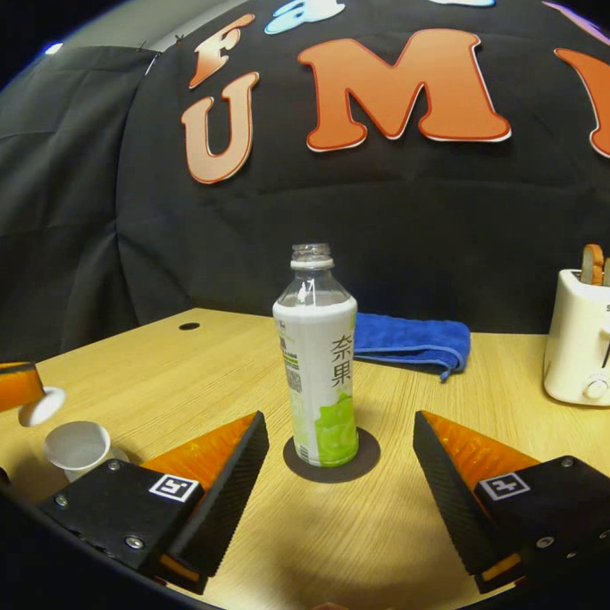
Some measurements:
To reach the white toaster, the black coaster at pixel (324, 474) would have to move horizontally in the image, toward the right.
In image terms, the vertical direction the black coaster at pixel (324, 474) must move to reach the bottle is up.
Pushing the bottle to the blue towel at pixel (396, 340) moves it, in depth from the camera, farther
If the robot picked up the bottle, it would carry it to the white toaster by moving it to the right in the frame.
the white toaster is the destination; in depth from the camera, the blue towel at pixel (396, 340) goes closer
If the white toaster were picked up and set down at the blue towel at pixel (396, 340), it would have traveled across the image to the left.
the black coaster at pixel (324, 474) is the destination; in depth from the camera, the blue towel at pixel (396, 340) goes closer
